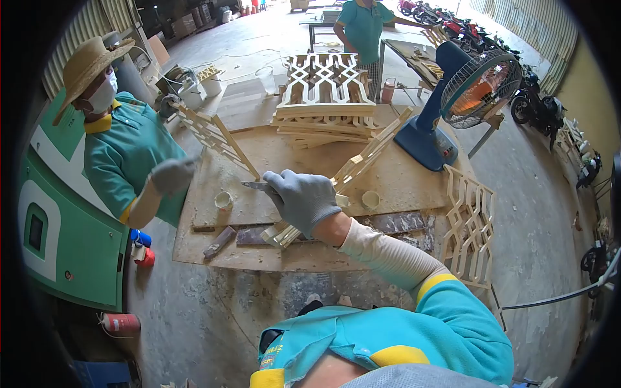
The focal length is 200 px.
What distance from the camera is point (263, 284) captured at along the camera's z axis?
130.2 centimetres

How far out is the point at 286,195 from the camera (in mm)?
288

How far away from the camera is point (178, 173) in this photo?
0.400 meters

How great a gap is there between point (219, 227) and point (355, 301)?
3.382 ft

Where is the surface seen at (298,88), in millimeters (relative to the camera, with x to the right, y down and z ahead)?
(-98, -428, 702)

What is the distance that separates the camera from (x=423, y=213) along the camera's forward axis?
0.651m

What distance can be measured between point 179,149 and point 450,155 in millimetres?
1135

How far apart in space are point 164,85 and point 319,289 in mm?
4068

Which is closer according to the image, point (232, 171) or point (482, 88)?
point (482, 88)

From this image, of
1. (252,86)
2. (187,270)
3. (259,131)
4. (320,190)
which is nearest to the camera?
(320,190)

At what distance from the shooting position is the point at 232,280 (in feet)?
4.246

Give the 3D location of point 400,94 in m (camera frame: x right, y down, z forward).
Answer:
(0.942, -1.248, 2.054)

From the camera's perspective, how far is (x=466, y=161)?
739 millimetres

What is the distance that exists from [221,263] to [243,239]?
114 millimetres

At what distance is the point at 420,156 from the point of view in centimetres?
72.4

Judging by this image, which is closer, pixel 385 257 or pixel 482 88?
pixel 385 257

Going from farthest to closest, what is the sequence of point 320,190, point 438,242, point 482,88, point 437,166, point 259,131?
point 259,131 → point 437,166 → point 438,242 → point 482,88 → point 320,190

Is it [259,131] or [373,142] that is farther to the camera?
[259,131]

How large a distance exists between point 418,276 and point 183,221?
2.610 feet

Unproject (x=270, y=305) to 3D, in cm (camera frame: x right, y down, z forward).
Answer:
(-37.0, 76.6, 122.0)

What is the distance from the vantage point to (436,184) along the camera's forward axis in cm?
69.3

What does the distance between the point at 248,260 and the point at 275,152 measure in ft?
1.395

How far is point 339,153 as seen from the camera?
0.773m
